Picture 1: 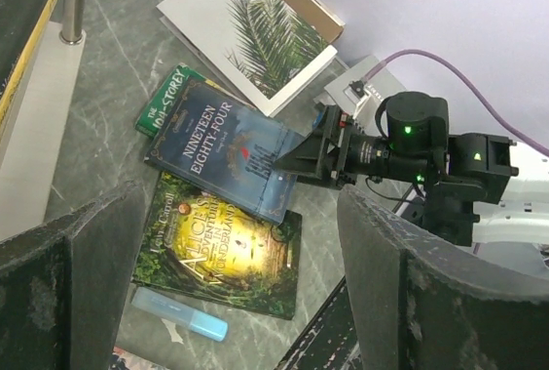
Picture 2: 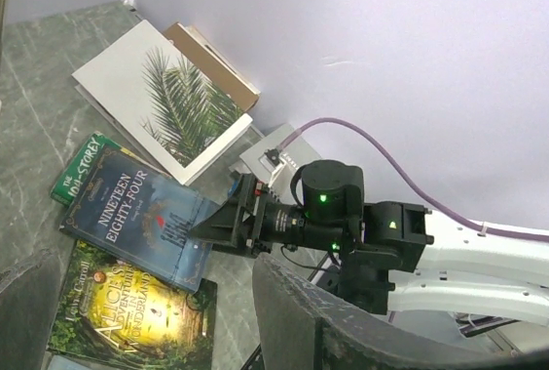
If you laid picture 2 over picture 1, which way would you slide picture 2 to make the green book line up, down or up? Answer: Up.
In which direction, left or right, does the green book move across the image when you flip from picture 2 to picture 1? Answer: Right.
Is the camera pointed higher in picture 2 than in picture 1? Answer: Yes.
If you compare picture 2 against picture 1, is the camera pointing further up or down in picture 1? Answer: Down.
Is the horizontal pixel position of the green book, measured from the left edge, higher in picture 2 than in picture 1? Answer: No.
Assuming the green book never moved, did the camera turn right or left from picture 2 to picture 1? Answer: Left.
